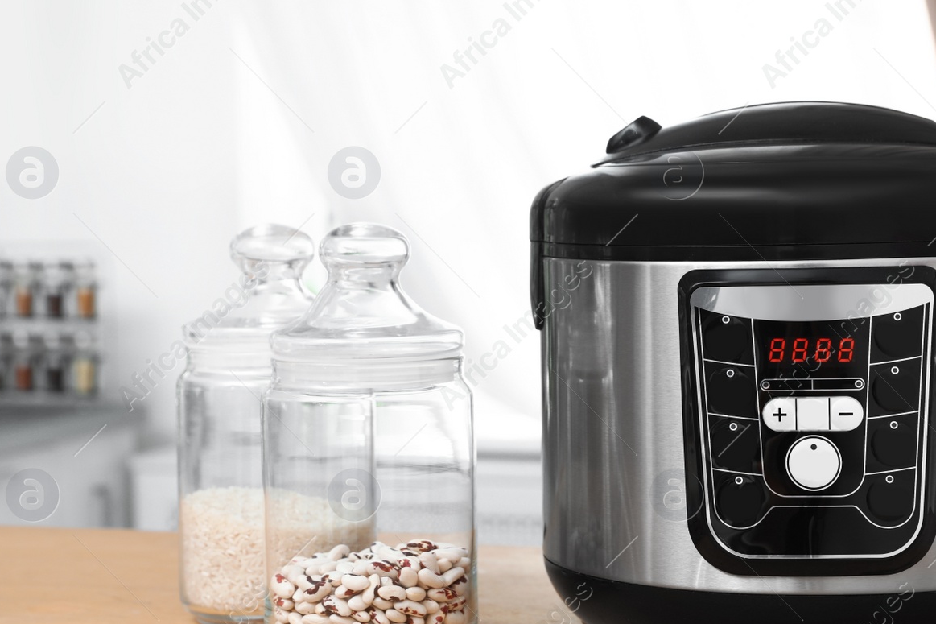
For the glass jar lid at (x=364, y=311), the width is 3.1 inches.
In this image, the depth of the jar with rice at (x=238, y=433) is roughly 39.0 inches.
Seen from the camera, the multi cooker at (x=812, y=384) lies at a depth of 33.2 inches.
